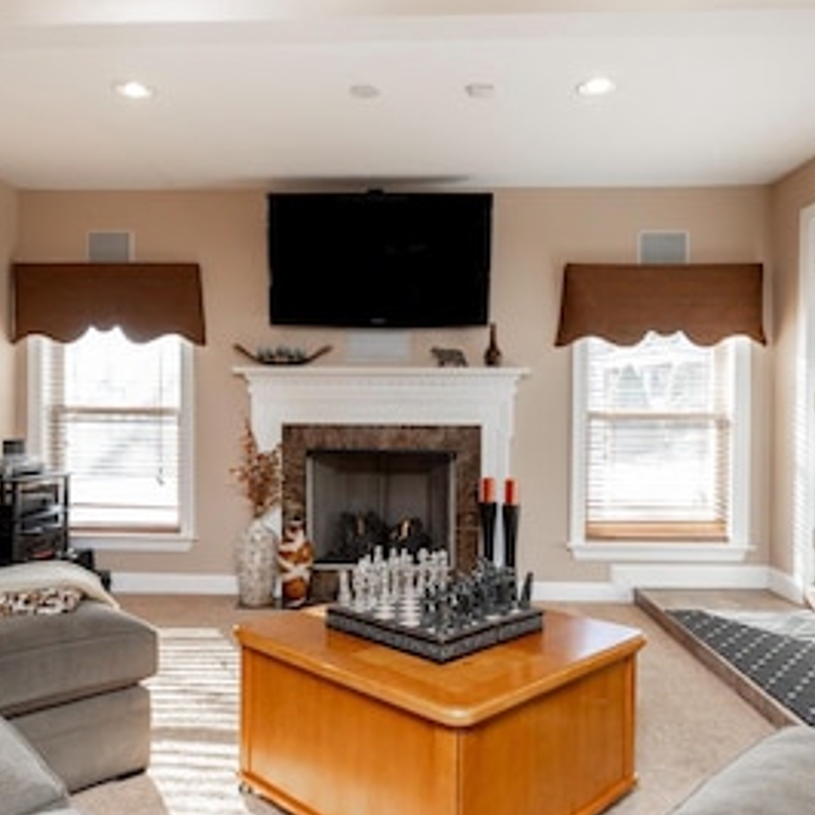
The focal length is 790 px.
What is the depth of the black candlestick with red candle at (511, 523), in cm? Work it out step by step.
Opposite edges: (510, 477), (510, 569)
Actual span ≈ 29.3 cm
Span in pixels = 569 − 477 = 92 px
Depth = focal length × actual span ÷ span in pixels = 790 × 29.3 ÷ 92 = 251.6 cm
